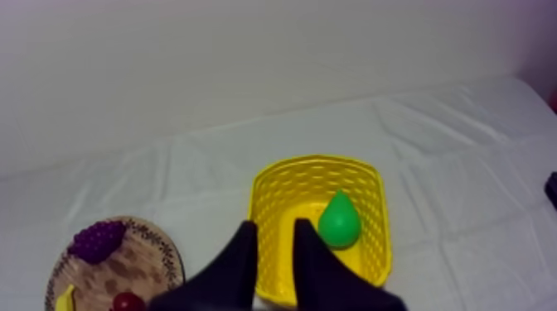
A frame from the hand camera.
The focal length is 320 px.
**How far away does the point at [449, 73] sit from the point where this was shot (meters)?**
The camera is 0.671 m from the point at [449, 73].

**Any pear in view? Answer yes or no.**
Yes.

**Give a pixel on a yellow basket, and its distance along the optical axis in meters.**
[377, 223], 0.411 m

